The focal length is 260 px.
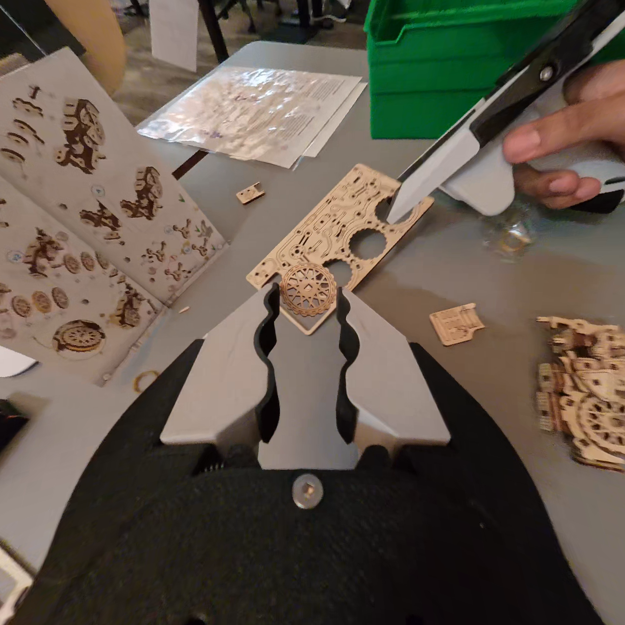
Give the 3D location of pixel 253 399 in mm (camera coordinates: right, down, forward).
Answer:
(-16, 24, 72)

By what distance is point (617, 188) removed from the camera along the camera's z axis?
0.180 meters

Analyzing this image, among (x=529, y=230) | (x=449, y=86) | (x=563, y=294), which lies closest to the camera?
(x=563, y=294)

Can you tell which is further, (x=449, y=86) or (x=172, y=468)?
(x=449, y=86)

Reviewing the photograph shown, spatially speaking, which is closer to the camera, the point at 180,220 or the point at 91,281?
the point at 91,281

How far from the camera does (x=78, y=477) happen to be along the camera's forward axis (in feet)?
0.632

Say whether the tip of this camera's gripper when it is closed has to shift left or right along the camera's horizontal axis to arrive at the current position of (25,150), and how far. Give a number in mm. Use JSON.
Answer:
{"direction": "left", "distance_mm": 180}

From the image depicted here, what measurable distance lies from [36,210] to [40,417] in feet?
0.549

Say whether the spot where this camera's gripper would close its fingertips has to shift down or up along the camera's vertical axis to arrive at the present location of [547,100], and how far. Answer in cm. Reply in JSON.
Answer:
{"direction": "up", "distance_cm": 11.3}

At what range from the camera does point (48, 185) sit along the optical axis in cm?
17.5

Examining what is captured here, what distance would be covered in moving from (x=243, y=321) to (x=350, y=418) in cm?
5.5

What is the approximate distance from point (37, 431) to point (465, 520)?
30.6 cm

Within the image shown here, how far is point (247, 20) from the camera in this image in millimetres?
2522

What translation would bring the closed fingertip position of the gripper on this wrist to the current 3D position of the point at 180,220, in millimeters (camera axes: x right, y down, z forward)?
(-121, -70, 87)

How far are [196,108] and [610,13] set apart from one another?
483 mm

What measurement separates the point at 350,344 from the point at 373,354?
19 millimetres

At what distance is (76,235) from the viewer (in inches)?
7.49

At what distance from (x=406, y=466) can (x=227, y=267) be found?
0.801ft

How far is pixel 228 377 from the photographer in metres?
0.079

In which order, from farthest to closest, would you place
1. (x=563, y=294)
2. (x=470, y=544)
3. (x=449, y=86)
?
(x=449, y=86) → (x=563, y=294) → (x=470, y=544)

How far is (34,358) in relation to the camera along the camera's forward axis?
6.91 inches

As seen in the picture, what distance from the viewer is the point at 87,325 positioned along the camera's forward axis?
19.8 centimetres

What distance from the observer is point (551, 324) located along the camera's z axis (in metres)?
0.177

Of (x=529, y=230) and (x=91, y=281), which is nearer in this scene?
(x=91, y=281)

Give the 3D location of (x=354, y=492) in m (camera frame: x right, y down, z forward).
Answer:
(0.008, 0.034, 0.050)

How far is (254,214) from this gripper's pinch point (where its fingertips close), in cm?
18.5

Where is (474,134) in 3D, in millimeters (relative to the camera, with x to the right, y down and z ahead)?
(92, -101, 149)
